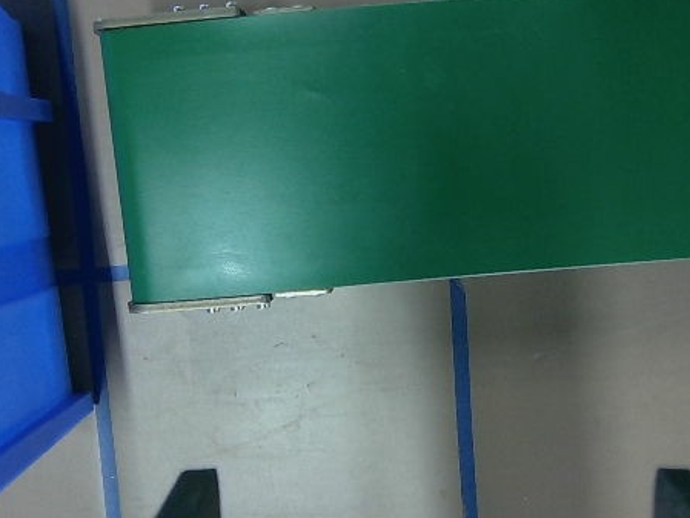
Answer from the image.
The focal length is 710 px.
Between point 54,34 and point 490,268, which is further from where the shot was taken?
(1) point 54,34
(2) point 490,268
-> (1) point 54,34
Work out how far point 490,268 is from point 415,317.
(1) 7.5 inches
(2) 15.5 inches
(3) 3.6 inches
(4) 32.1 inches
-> (3) 3.6 inches
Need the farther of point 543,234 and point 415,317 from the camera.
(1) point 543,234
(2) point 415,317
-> (2) point 415,317
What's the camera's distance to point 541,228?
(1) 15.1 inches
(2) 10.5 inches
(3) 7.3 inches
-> (1) 15.1 inches
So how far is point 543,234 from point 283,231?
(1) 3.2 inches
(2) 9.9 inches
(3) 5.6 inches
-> (3) 5.6 inches
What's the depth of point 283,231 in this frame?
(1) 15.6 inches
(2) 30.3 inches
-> (1) 15.6 inches
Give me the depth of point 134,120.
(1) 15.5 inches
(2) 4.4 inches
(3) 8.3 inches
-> (1) 15.5 inches
